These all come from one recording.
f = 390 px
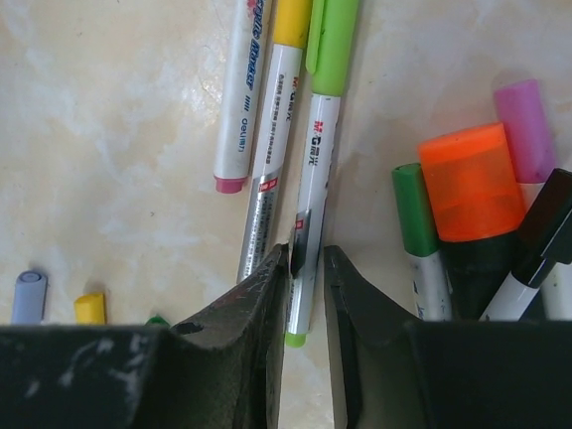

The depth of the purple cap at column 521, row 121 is 0.113 meters.
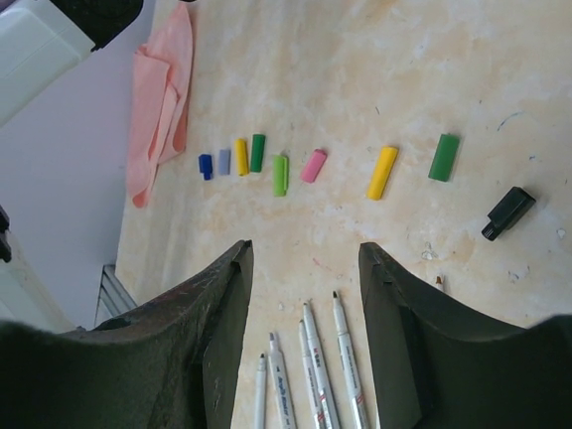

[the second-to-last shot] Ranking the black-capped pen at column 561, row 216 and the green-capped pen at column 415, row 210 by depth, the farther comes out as the green-capped pen.
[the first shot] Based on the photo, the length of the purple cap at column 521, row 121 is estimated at 0.030 meters.
